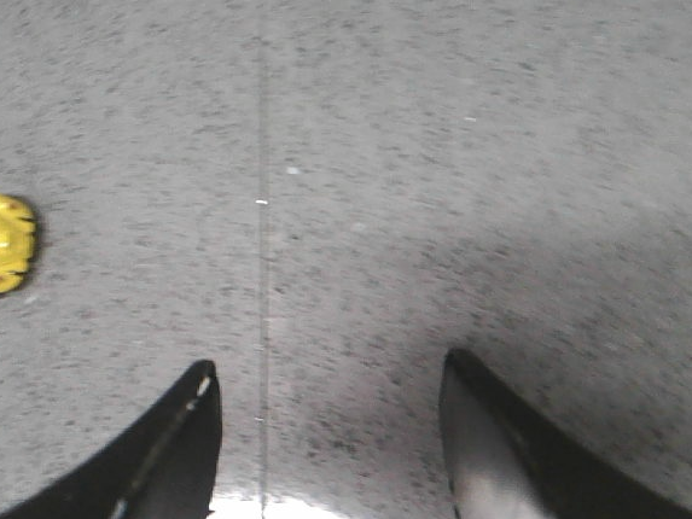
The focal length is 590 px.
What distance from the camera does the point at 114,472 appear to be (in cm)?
7.6

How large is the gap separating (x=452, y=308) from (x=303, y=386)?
2.73 inches

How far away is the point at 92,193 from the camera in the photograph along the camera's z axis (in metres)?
0.276

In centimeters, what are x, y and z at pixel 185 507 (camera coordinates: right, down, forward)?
(-2.4, 3.6, 8.9)

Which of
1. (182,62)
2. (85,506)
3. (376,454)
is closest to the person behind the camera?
(85,506)

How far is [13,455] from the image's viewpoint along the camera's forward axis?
248 millimetres

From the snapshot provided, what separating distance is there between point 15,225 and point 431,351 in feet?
0.618

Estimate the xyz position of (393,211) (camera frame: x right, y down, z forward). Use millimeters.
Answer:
(21, -21, 261)

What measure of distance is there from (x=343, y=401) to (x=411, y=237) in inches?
2.93

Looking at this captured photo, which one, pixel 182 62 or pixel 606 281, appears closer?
pixel 606 281

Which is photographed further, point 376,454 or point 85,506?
point 376,454

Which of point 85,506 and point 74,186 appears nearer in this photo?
point 85,506

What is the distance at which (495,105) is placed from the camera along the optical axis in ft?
0.887

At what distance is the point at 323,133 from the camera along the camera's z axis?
0.274 m

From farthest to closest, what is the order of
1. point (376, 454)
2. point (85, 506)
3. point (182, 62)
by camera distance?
point (182, 62) > point (376, 454) > point (85, 506)

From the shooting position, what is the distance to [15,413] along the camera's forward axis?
0.252m

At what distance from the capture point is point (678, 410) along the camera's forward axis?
0.764 feet

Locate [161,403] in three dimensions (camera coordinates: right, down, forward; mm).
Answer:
(-29, 22, 93)

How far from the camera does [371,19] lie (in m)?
0.287

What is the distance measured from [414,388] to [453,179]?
3.61 inches

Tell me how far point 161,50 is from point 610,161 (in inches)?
8.56

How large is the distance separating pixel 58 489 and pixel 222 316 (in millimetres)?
184

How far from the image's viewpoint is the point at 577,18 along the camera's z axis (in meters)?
0.278
